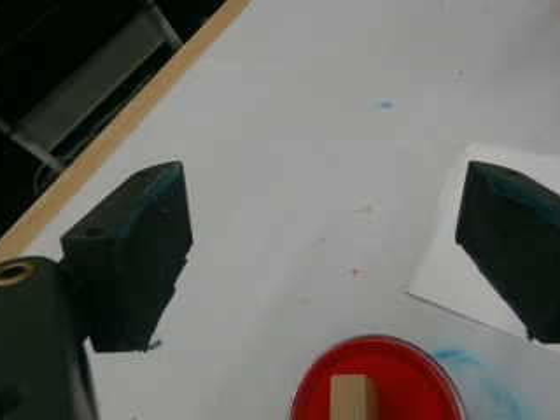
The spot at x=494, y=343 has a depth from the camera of 7 inches.
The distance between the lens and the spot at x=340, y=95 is 12 inches.
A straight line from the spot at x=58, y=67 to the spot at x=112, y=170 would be 57 inches long.
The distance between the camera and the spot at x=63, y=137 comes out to 62 inches.
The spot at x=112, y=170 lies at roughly 16 inches from the camera.
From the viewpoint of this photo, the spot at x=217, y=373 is 9 inches away.
